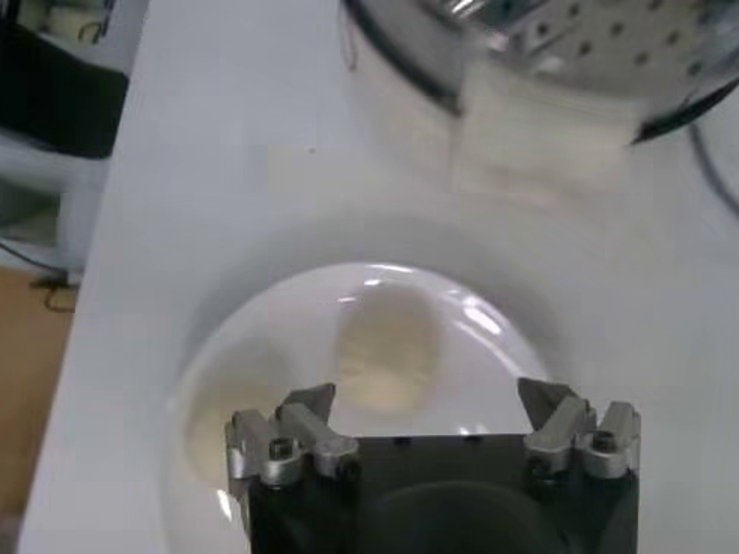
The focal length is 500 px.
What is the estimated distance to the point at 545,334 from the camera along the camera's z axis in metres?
0.40

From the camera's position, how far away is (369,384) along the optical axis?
396 mm

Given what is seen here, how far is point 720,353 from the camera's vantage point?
1.311ft

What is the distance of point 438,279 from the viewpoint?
0.38 metres

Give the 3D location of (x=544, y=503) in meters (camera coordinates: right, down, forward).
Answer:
(0.050, 0.065, 0.135)

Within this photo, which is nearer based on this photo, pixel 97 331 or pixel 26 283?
pixel 97 331

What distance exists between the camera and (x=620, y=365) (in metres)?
0.40

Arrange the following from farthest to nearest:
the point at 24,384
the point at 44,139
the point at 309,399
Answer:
the point at 24,384
the point at 44,139
the point at 309,399

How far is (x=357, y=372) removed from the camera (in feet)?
1.30

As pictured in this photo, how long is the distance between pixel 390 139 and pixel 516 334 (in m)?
0.19

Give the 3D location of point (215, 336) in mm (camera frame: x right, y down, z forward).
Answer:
(-113, 44, 380)

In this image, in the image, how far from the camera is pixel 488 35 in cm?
20.6

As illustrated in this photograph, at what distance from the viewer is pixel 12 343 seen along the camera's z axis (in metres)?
1.17

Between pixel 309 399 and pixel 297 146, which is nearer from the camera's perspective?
pixel 309 399

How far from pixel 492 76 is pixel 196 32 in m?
0.32

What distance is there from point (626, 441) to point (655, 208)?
0.33 meters

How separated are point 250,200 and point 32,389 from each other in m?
1.03
